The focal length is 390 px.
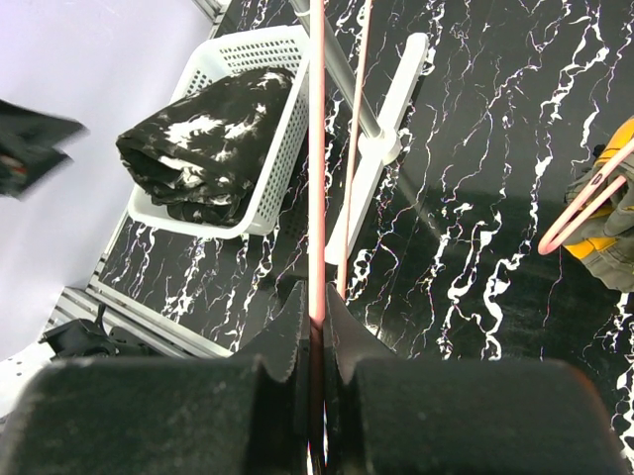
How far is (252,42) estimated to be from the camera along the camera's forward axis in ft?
2.151

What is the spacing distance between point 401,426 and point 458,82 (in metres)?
0.604

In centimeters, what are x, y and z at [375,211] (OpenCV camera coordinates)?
(7.7, -4.3, 54.2)

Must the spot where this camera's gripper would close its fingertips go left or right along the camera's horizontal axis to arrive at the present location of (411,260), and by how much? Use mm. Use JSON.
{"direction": "right", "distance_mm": 118}

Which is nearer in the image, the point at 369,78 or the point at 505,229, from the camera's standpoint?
the point at 505,229

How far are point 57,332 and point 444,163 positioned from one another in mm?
582

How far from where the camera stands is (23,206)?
2.355ft

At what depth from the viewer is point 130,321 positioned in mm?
694

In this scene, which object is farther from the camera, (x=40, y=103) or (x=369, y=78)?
(x=40, y=103)

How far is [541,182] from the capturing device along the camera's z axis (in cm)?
45.6

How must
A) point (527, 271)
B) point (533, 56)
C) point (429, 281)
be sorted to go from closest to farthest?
point (527, 271), point (429, 281), point (533, 56)

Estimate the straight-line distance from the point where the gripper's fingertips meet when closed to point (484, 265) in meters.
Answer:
0.362

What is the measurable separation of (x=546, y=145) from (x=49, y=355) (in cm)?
68.9

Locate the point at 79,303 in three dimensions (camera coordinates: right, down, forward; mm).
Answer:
(-487, 124, 775)

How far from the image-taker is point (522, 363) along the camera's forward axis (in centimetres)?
3.4

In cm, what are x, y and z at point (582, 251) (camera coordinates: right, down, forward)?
(27.6, 1.1, 40.4)

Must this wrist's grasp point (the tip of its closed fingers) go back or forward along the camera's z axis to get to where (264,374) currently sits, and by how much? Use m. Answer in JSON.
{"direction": "back", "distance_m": 0.110}

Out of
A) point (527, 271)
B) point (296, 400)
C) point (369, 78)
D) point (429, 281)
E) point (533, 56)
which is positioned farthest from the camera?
point (369, 78)

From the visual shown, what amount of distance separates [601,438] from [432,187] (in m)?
0.510

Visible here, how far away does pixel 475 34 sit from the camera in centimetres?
56.3

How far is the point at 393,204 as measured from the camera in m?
0.534

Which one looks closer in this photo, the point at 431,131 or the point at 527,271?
the point at 527,271

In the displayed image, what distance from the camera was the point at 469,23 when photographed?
57.4cm

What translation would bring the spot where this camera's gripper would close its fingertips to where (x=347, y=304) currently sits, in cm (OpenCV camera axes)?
(3.7, 6.4, 36.8)

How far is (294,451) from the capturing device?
0.064 metres

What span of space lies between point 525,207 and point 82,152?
2.656 ft
